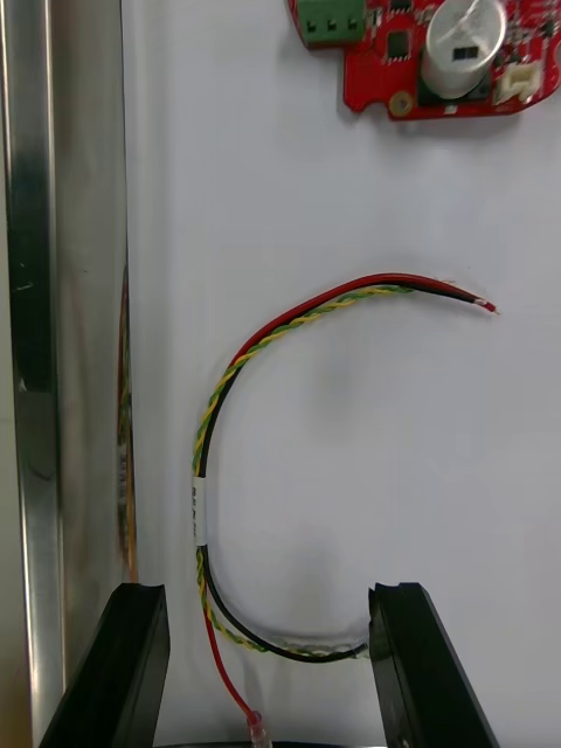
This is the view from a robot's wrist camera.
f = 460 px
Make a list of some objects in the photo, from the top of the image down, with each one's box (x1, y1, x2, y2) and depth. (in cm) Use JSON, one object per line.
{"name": "red circuit board", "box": [342, 0, 561, 120], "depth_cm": 10.6}
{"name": "multicolored wire harness", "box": [193, 273, 497, 726], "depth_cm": 15.5}

